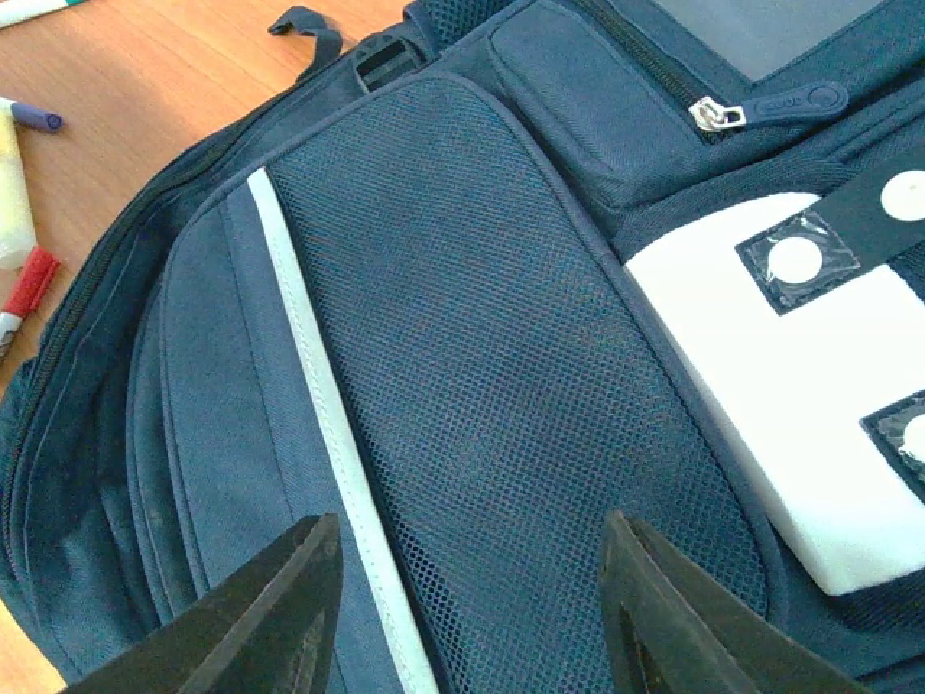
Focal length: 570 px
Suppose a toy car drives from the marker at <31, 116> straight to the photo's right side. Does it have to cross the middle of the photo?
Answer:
yes
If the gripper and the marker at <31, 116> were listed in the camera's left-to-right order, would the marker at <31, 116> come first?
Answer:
yes
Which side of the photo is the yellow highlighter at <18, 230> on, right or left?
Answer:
left
